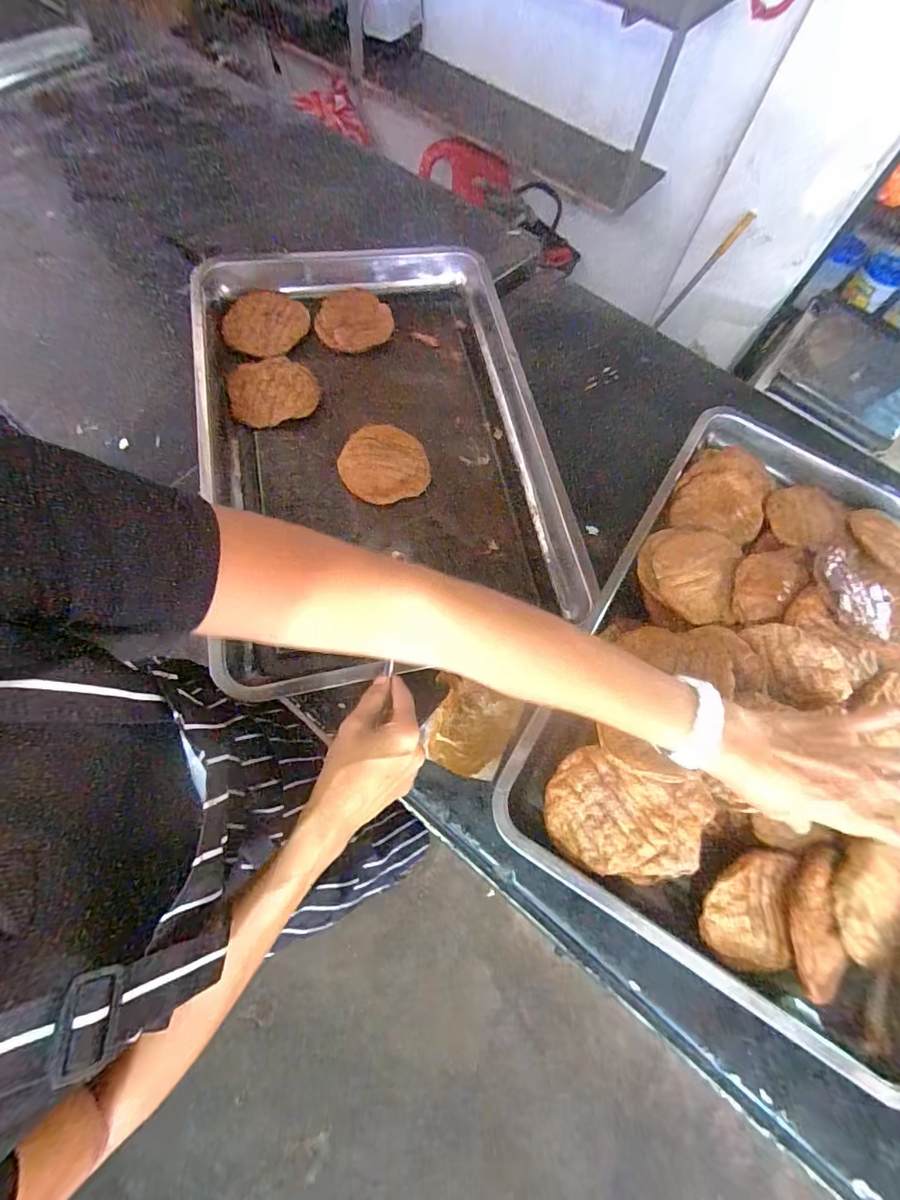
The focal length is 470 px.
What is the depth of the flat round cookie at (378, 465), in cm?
55.6
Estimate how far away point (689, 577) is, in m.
0.496
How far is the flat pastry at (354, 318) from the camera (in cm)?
63.1
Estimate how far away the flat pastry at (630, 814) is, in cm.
40.8
